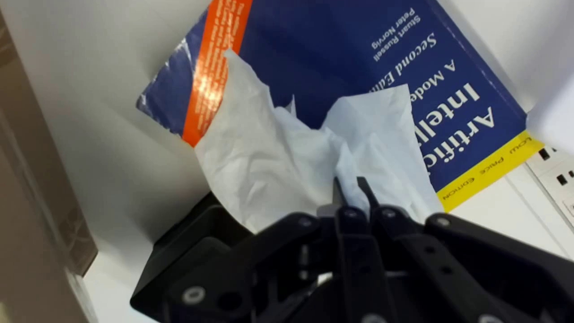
Question: Range to the white napkin @ (255, 170)?
A: 8.9 centimeters B: 25.0 centimeters C: 17.7 centimeters D: 12.5 centimeters
Answer: C

Question: Range to the blue book @ (323, 50)?
A: 130.7 centimeters B: 21.2 centimeters C: 38.9 centimeters D: 71.3 centimeters
Answer: B

Question: Range to the surface at (148, 192)?
A: 14.8 centimeters B: 140.7 centimeters C: 66.5 centimeters D: 31.4 centimeters
Answer: D

Question: Range to the surface at (172, 143)?
A: 28.9 centimeters B: 58.6 centimeters
Answer: A

